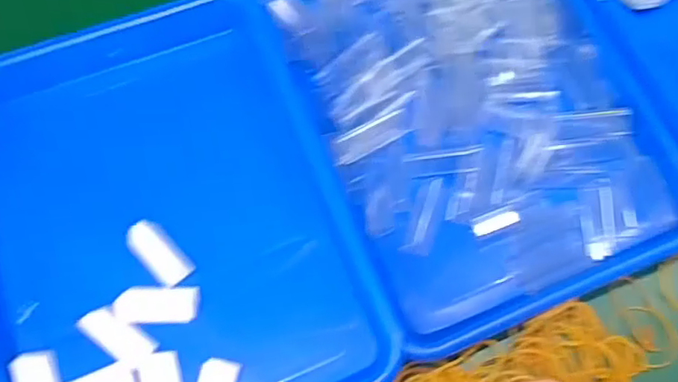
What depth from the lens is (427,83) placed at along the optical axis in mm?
449

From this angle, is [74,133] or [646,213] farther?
[74,133]

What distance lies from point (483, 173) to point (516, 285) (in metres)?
0.084

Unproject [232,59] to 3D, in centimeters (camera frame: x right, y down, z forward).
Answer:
(-7.4, -9.6, 48.7)

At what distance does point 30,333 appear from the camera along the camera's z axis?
0.425 meters

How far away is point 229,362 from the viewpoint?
0.390m

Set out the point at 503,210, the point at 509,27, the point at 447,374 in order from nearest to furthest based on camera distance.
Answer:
1. the point at 447,374
2. the point at 503,210
3. the point at 509,27

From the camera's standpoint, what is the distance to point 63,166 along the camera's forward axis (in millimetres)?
477

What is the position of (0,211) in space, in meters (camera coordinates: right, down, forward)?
(-0.225, 0.019, 0.465)

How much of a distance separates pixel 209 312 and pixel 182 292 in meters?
0.025

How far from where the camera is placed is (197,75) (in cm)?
48.8

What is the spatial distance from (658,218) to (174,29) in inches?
15.15

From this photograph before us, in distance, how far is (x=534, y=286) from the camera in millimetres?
387

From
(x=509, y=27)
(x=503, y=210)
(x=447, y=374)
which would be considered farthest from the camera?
(x=509, y=27)

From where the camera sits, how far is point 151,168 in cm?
47.7

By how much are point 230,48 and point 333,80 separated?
8.4 cm

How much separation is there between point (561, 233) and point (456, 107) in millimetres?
121

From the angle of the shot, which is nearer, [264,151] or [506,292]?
[506,292]

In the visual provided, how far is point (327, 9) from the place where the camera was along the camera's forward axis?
0.487 m

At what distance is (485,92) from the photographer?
17.33 inches

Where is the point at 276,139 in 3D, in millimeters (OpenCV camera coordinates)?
(-41, -36, 456)

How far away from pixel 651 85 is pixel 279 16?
28.7cm

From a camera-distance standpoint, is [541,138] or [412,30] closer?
[541,138]
